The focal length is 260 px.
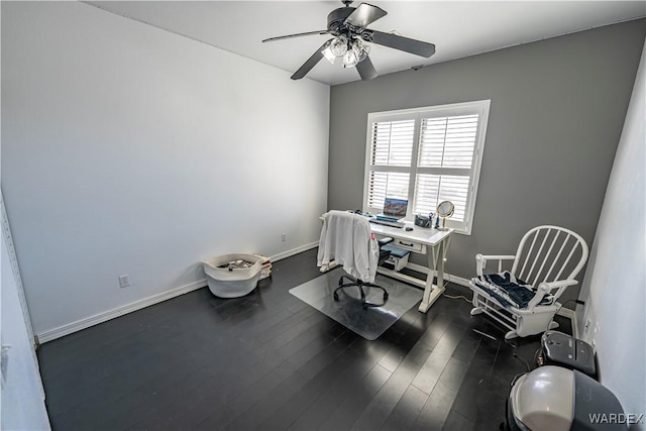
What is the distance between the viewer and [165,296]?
8.60 feet

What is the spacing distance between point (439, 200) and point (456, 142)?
678 millimetres

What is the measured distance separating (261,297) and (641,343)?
103 inches

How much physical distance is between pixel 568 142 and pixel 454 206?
3.60 ft

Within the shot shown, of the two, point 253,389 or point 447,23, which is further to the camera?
point 447,23

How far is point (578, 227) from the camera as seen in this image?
7.58 ft

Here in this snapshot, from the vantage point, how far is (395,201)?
10.4 ft

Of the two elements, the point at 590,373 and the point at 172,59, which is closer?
the point at 590,373

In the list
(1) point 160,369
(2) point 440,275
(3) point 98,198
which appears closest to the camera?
(1) point 160,369

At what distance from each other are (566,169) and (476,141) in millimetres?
791

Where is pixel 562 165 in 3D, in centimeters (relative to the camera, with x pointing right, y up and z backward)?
(216, 45, -230)

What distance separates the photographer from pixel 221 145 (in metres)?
2.82

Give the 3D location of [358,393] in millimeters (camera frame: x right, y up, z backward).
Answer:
(232, -1151, -1656)

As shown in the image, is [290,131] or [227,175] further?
[290,131]

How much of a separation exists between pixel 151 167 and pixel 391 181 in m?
2.76

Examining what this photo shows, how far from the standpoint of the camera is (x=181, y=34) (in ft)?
7.73

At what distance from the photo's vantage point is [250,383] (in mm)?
1714

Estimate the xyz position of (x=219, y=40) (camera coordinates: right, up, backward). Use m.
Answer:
(-1.00, 1.68, -2.46)

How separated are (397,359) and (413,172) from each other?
2.18 m

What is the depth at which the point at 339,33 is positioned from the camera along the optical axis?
170 cm

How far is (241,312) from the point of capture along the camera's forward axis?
97.7 inches

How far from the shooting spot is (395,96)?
10.7 feet

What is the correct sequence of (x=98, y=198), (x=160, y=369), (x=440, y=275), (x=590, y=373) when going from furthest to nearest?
(x=440, y=275) → (x=98, y=198) → (x=160, y=369) → (x=590, y=373)
